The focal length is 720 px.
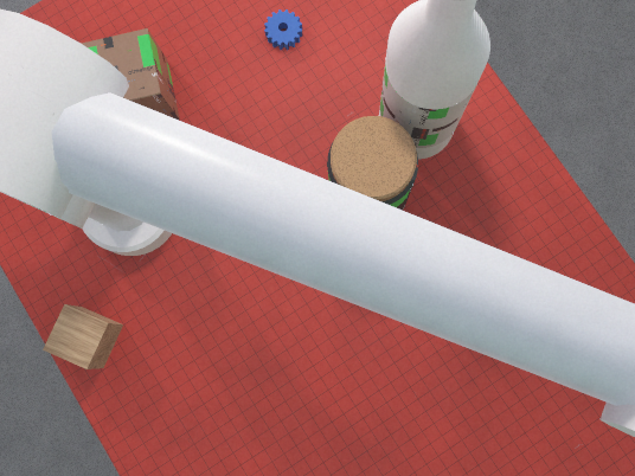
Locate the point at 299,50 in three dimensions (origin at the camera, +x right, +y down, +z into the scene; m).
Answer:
(-0.019, -0.191, 0.734)

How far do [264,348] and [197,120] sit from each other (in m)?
0.237

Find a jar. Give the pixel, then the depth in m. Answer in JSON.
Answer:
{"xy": [374, 160], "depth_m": 0.584}

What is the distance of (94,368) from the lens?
2.190 ft

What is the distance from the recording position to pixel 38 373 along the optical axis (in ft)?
5.202

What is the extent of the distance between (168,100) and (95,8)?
15.2 centimetres

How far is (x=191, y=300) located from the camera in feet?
2.294

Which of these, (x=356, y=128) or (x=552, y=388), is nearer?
(x=356, y=128)

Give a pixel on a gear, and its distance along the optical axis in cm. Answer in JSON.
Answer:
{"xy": [280, 24], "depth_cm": 72.6}

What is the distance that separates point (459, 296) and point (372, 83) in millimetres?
424

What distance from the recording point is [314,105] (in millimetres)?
724

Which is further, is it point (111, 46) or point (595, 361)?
point (111, 46)

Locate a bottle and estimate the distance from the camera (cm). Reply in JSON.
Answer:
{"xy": [437, 51], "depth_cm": 49.4}

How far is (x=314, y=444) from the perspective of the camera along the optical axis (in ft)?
2.210

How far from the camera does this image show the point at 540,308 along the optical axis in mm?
346

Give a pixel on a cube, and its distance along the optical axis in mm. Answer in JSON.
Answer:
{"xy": [83, 336], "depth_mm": 654}

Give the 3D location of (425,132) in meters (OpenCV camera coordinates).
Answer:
(0.094, -0.092, 0.622)

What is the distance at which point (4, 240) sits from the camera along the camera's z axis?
2.350 ft

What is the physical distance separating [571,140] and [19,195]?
1484 millimetres

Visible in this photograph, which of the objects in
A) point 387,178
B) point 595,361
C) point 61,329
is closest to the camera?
point 595,361

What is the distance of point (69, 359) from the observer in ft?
2.137
